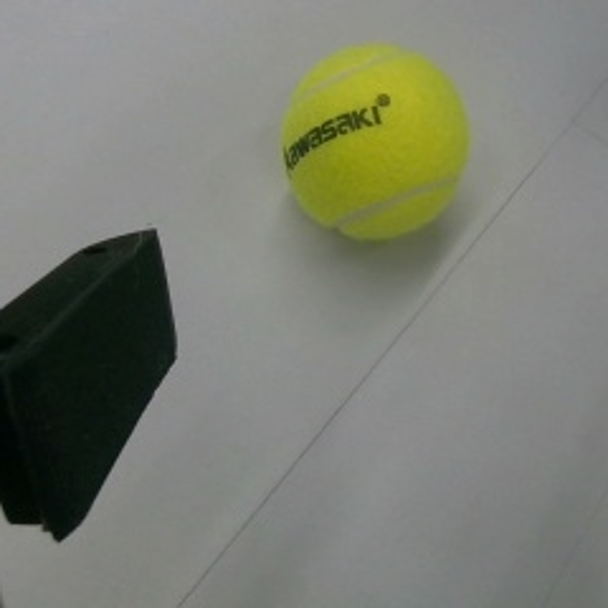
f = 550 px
Teleop here, how wide is the yellow-green tennis ball so I can set the jaws? Something like 6.0 centimeters.
what is distance of the yellow-green tennis ball to the camera Roughly 16.7 centimeters.
